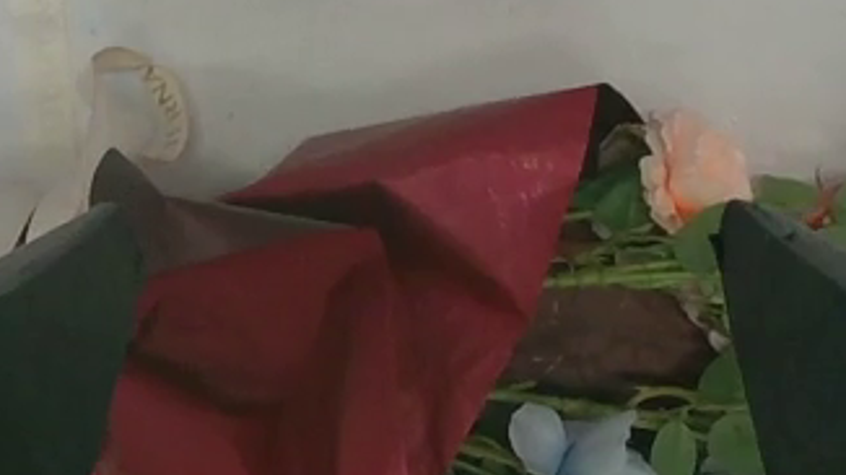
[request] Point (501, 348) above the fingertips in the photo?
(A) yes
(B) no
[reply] (B)
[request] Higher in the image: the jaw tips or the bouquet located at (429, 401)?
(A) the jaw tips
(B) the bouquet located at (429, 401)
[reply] (A)
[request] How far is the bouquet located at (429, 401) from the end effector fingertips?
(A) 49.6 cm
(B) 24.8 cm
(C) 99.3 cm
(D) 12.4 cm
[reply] (B)
